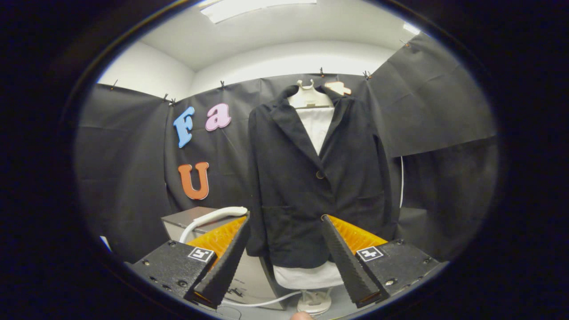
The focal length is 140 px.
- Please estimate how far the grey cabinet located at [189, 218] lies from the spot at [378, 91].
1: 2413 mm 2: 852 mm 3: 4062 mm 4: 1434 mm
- 4
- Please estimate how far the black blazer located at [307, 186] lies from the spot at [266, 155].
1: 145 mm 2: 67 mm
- 1
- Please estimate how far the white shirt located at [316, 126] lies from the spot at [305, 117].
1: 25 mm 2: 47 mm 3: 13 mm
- 2
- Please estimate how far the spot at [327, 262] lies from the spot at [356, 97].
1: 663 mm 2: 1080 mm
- 2
